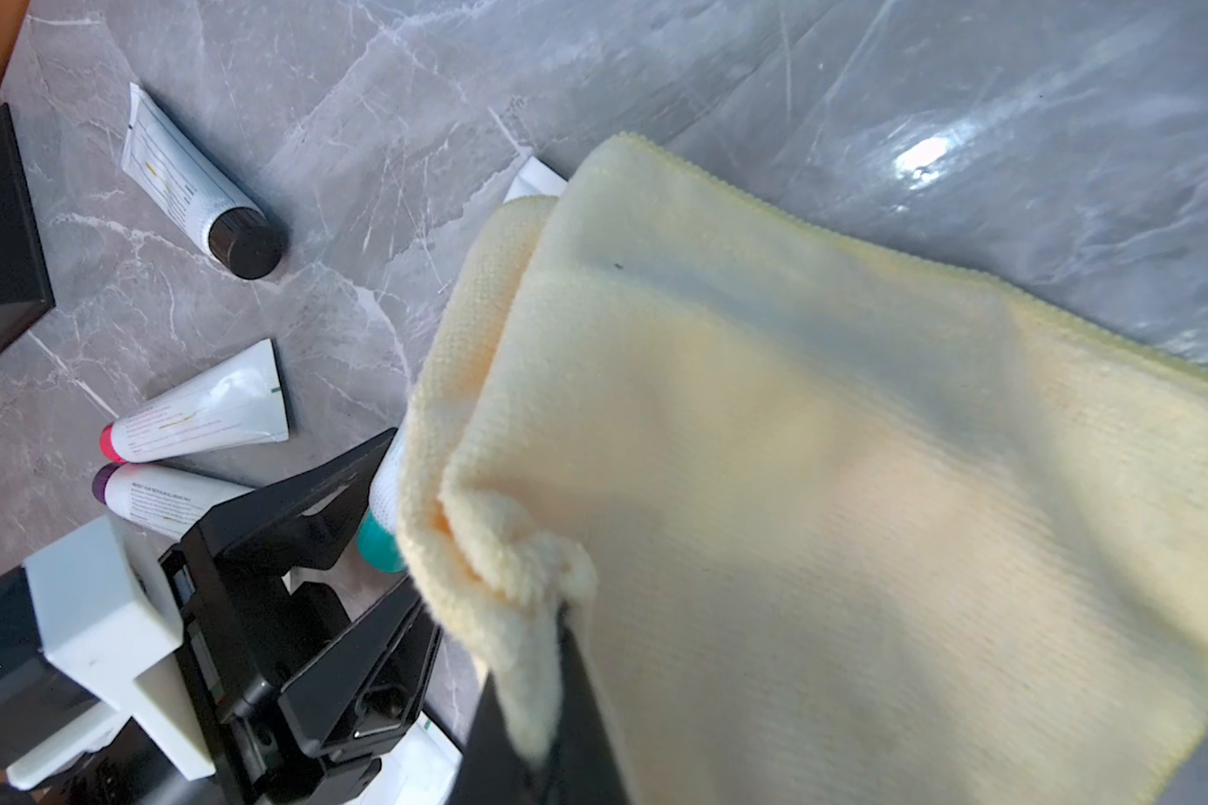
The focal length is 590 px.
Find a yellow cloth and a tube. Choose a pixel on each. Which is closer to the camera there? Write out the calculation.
Yellow cloth: pixel (918, 539), depth ~ 13.5 cm
Tube: pixel (163, 160), depth ~ 30.7 cm
Depths: 13.5 < 30.7
Closer to the camera: yellow cloth
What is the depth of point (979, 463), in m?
0.14
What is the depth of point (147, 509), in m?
0.36
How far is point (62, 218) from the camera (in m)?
0.44
